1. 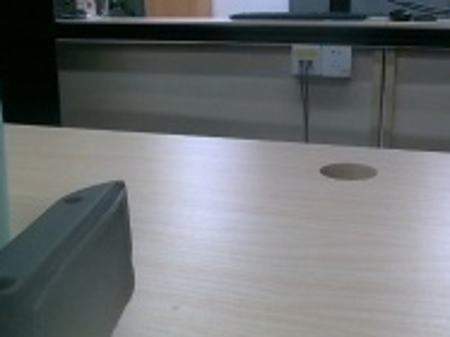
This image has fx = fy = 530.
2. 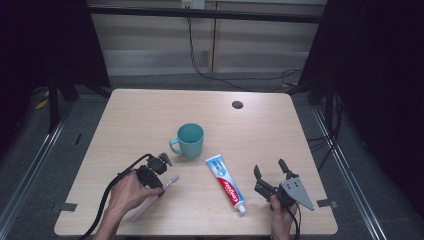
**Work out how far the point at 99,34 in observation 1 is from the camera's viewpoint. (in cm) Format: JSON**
{"answer_cm": 140}

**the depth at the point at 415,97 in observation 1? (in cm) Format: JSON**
{"answer_cm": 142}

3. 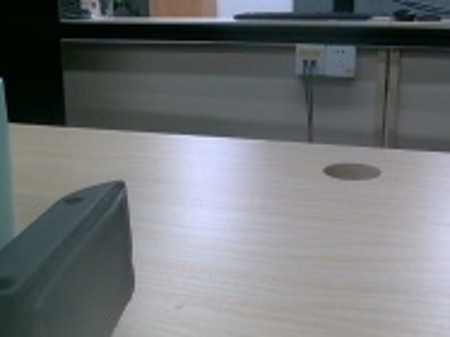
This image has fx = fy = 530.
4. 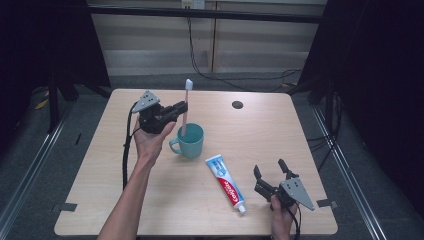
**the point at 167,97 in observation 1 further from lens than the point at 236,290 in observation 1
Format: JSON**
{"answer": true}

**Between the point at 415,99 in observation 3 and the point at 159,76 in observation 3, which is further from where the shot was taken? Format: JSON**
{"answer": "point at 159,76 in observation 3"}

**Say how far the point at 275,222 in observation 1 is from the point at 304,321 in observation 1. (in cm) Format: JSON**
{"answer_cm": 11}

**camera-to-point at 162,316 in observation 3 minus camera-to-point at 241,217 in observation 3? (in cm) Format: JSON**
{"answer_cm": -11}

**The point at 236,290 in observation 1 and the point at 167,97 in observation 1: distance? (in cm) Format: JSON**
{"answer_cm": 143}

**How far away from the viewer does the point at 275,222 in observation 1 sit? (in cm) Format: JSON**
{"answer_cm": 34}

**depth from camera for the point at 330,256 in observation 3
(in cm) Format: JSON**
{"answer_cm": 29}

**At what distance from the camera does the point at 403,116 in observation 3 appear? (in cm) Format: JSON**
{"answer_cm": 145}

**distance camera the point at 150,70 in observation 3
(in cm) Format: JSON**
{"answer_cm": 166}

